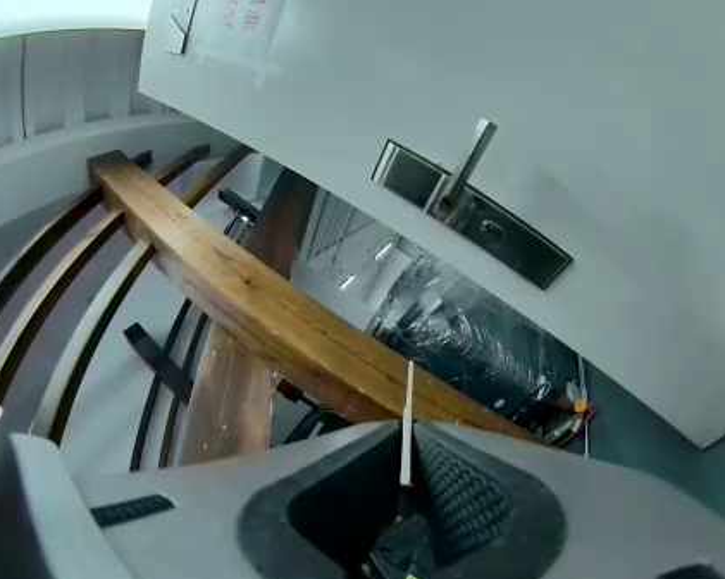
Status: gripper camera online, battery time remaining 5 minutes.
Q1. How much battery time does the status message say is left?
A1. The status message says 5 minutes of battery time remain.

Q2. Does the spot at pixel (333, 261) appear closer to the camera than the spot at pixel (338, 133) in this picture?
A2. No

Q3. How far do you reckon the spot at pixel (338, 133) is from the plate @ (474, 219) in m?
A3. roughly 0.268 meters

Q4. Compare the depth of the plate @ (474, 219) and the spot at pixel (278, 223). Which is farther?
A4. It would be the spot at pixel (278, 223).

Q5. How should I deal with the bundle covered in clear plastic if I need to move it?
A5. Lift gently, without tearing the wrap.

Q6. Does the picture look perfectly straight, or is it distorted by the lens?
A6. It has a wide-angle look, with straight edges bending into curves, especially toward the left side.

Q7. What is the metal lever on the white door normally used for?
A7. It is a handle that you press down to unlatch and open the door.

